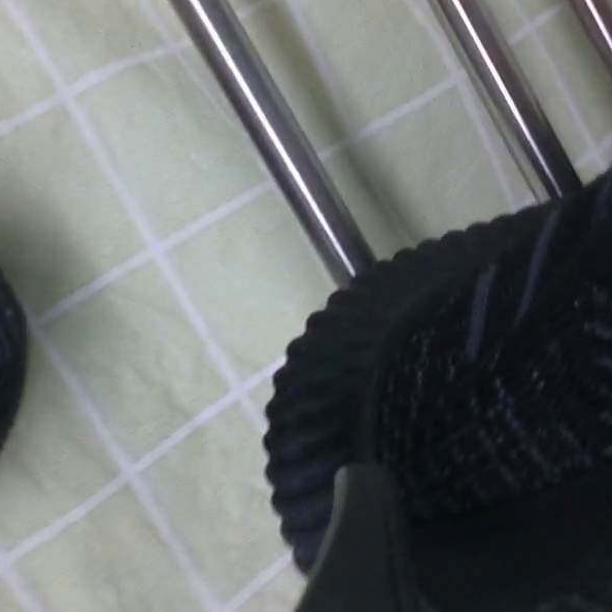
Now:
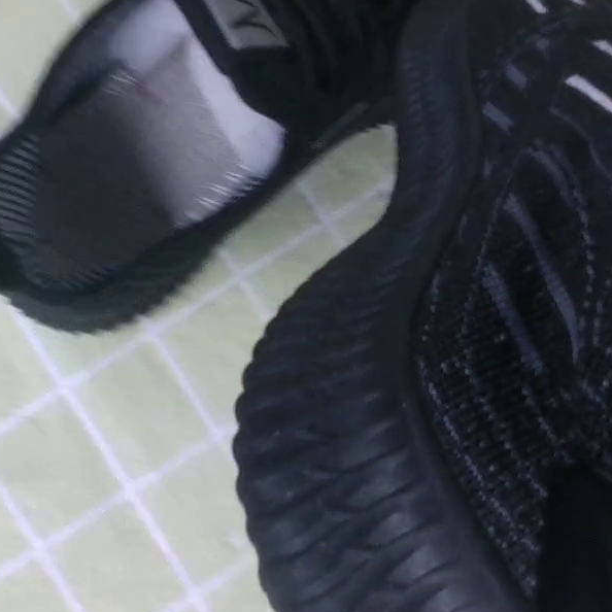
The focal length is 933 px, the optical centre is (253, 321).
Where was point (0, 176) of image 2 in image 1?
out of view
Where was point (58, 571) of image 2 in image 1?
out of view
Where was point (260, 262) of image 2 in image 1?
out of view
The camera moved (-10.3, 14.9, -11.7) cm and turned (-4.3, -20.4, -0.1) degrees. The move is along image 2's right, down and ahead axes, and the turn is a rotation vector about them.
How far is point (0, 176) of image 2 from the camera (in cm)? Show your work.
In image 1: out of view, so can't triangulate
Depth ≈ 26.9 cm
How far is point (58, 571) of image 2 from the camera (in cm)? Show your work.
In image 1: out of view, so can't triangulate
Depth ≈ 35.9 cm
